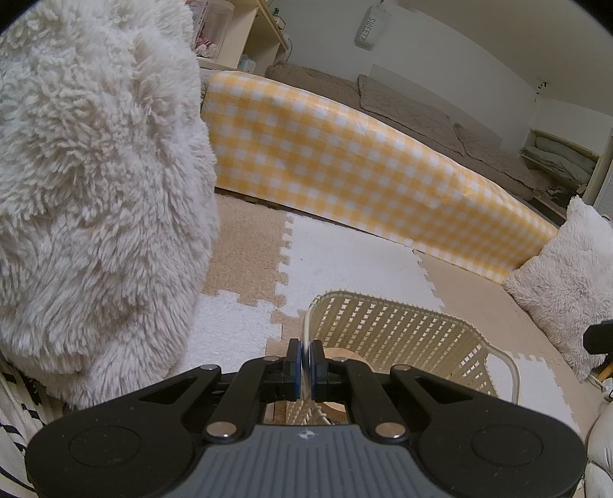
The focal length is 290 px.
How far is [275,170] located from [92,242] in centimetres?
44.7

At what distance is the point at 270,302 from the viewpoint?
1.125 feet

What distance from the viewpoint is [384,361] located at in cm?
27.8

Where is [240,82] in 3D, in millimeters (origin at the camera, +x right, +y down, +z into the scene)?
(-117, -357, 420)

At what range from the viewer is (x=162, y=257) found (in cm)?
18.1

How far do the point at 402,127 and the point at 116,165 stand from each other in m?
1.600

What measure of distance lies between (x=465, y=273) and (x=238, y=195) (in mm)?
559

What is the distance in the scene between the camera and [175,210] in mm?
187

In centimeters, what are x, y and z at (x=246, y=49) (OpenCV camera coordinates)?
(-30.5, -120.3, 111.1)

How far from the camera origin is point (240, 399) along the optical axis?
0.235 feet

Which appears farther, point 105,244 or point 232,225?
point 232,225

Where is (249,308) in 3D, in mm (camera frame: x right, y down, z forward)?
(-64, 34, 324)

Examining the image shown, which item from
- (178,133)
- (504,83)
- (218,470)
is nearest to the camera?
(218,470)

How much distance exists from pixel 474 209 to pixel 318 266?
378mm

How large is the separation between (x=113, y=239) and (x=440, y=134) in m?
1.835

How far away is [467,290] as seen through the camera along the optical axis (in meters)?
0.551

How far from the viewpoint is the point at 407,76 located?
1.496 m

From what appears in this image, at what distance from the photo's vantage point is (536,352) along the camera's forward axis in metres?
0.447

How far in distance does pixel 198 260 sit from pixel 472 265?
65.9 centimetres

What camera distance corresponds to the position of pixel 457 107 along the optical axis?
1.590 m

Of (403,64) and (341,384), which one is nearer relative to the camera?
(341,384)

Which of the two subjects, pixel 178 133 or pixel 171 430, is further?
pixel 178 133

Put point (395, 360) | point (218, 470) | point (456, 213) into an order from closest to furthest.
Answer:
point (218, 470), point (395, 360), point (456, 213)
